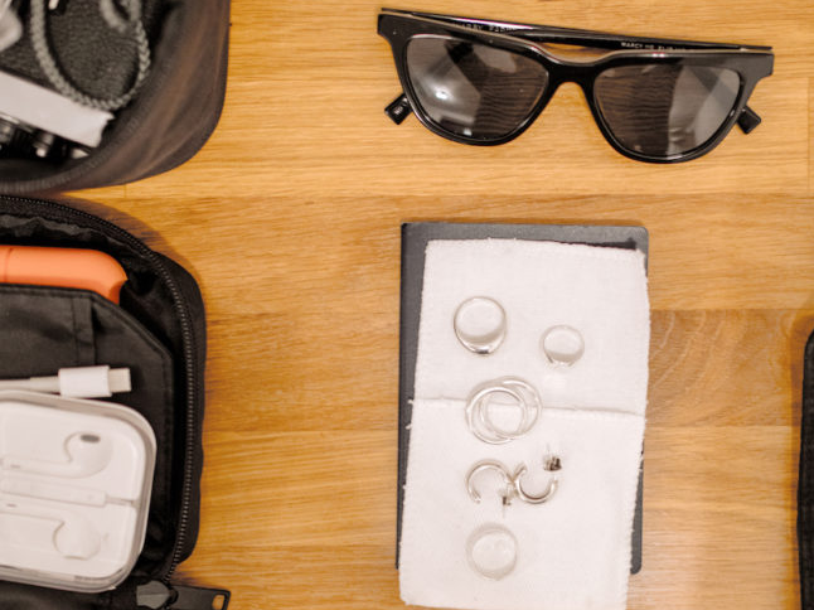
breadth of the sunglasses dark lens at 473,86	5.0 cm.
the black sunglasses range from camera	44.4 cm.
